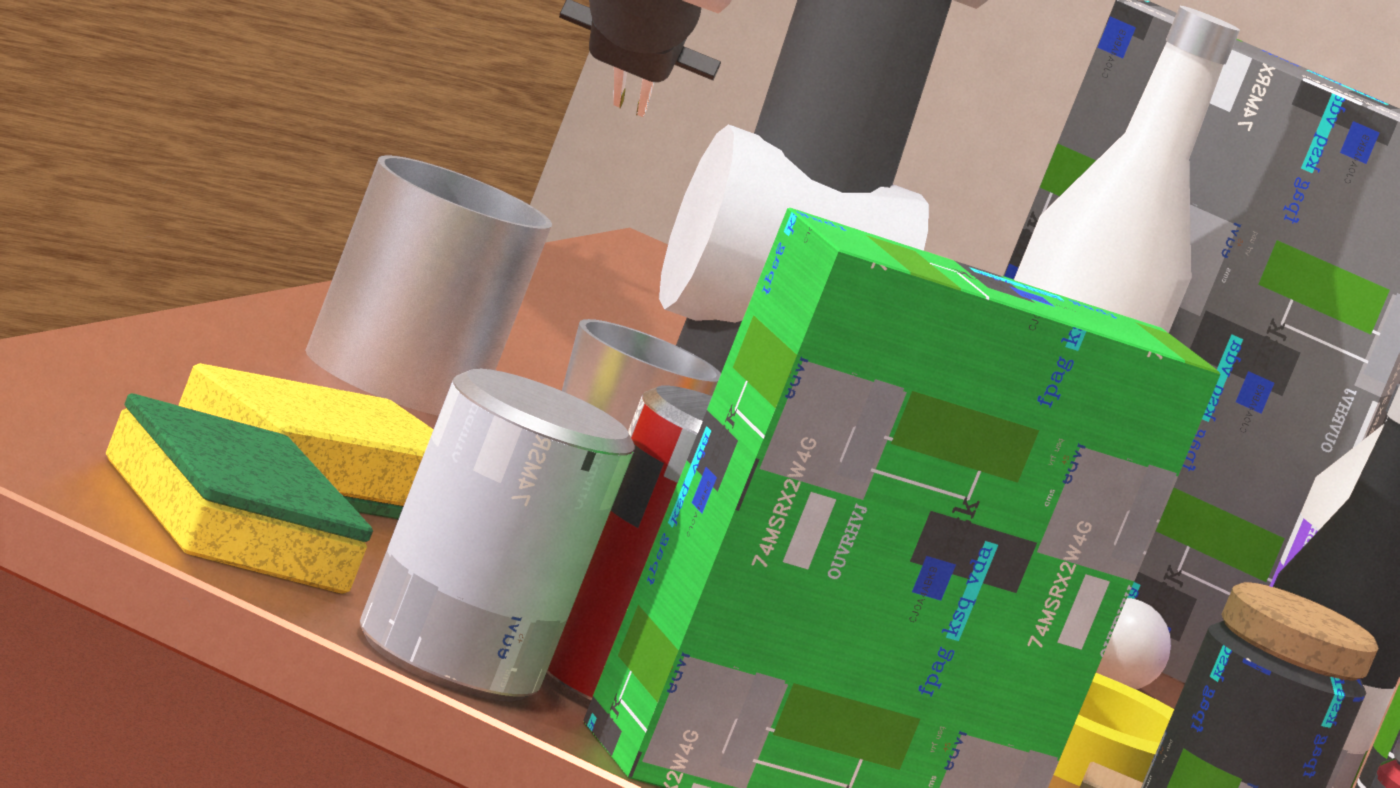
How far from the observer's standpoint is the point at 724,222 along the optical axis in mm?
2358

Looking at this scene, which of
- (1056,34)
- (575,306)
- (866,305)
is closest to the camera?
(866,305)

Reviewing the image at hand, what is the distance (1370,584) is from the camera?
6.647ft

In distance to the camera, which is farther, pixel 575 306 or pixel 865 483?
pixel 575 306

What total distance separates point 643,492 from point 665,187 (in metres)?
3.906

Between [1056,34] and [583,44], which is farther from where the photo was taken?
[583,44]

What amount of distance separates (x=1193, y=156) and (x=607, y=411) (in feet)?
1.166

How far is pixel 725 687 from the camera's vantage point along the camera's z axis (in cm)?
194.4

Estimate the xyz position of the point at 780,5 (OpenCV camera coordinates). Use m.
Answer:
(0.090, -0.436, 5.815)

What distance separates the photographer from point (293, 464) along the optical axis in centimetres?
208.8

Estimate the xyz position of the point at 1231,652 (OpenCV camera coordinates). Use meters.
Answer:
(0.202, 0.098, 1.972)

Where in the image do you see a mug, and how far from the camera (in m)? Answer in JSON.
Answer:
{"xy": [426, 283], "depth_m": 2.394}

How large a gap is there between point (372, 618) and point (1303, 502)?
0.623 metres

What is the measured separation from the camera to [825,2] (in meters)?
2.397

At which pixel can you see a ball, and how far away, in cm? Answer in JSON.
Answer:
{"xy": [1136, 646], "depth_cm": 237.9}

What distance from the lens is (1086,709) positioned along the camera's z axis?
2.291 m

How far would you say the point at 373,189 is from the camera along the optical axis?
7.916 ft

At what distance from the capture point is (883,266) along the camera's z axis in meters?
1.910

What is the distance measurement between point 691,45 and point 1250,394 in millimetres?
3477
